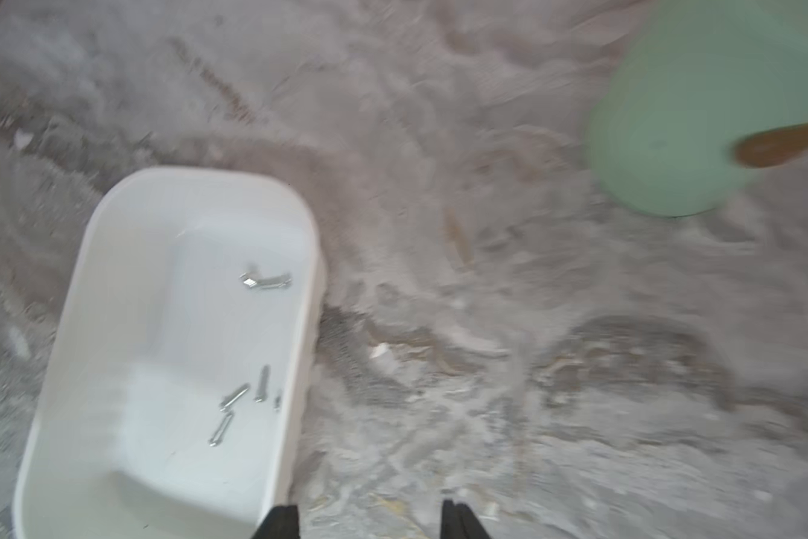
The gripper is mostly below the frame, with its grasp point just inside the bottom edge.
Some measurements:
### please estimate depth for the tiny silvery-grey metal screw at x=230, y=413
0.293 m

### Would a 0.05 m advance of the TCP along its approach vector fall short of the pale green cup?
yes

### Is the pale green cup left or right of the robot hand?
right

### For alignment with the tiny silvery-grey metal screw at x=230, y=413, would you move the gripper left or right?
left

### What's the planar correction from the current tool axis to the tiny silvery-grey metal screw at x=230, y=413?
0.106 m left, then 0.115 m down

